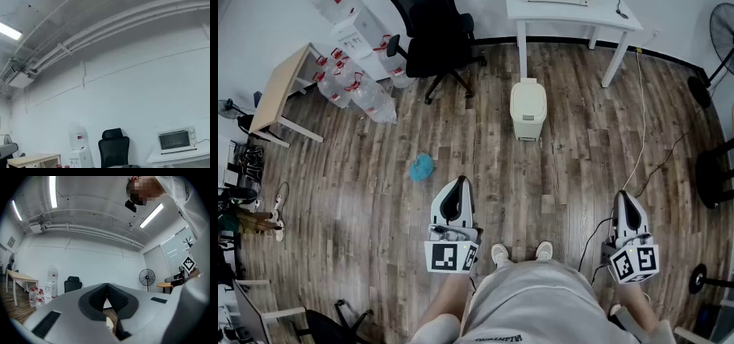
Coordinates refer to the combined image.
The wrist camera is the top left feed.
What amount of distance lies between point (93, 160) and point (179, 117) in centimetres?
168.6

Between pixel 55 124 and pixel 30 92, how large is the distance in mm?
1826

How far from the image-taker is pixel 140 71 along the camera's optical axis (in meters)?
1.877

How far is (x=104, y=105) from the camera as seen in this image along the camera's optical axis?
203.2cm

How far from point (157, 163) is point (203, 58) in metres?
1.682

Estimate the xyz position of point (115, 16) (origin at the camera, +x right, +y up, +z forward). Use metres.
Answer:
(0.132, 1.056, 1.735)

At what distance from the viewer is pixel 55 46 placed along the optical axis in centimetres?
326.6

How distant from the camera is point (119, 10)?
2.467 metres

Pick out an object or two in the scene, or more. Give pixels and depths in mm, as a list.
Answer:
- toaster oven (177, 140): 914 mm

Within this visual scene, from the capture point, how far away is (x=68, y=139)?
227.1cm

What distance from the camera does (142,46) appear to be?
2030 millimetres

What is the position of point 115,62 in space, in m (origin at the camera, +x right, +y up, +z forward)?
(0.187, 0.406, 2.213)

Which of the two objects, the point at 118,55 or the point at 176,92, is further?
the point at 118,55

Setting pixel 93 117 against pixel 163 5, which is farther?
pixel 93 117

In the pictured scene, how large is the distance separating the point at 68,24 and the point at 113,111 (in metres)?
1.948

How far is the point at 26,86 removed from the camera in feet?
13.138

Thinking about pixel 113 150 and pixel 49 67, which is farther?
pixel 49 67

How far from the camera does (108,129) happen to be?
1851 millimetres
